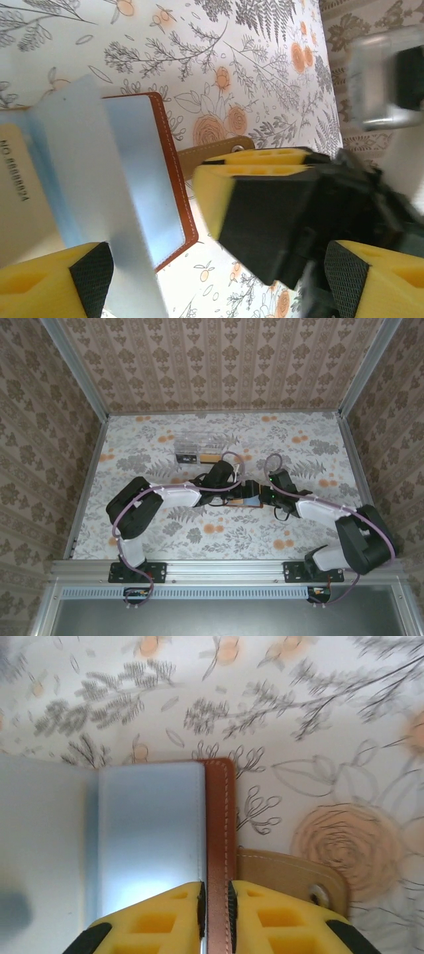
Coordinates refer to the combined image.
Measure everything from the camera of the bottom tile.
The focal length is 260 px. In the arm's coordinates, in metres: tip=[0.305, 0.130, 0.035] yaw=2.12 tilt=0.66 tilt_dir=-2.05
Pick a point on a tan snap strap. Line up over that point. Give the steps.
Tan snap strap: at (285, 868)
Going straight down, the gripper lands at: (231, 883)
Gap right in the image ~ 0.021 m
Gap up in the image ~ 0.006 m
Image right, in the arm's axes = (cos(yaw), sin(yaw)) = (cos(2.12), sin(2.12)) = (-0.522, 0.853)
Image up, in the arm's axes = (-sin(yaw), cos(yaw)) = (-0.853, -0.522)
Move = gap right * image right + gap up * image up = 0.021 * (-0.522, 0.853) + 0.006 * (-0.853, -0.522) = (-0.016, 0.015) m
New position = tip + move = (0.305, 0.130) + (-0.016, 0.015) = (0.289, 0.145) m
Length of the move = sqrt((-0.016)**2 + 0.015**2) = 0.022 m
Lined up already (within 0.02 m)? 0.022 >= 0.02, so no
